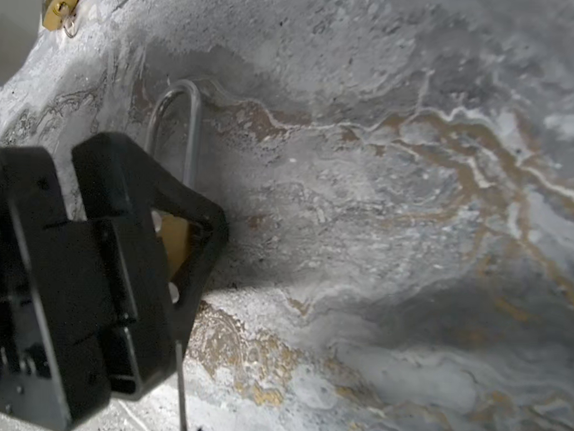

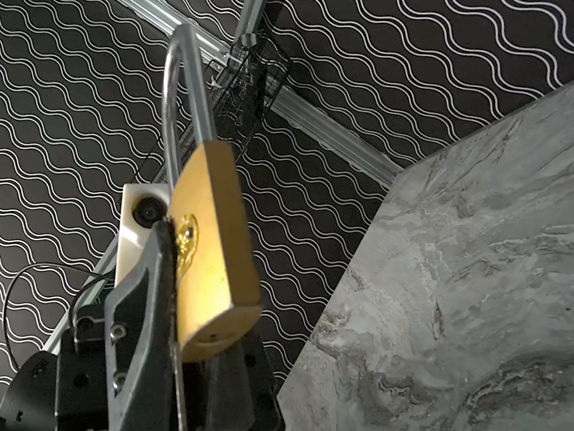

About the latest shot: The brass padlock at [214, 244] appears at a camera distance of 9 cm.
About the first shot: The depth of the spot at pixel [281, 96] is 17 cm.
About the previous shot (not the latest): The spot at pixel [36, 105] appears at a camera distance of 31 cm.
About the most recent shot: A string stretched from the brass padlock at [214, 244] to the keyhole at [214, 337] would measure 3 cm.
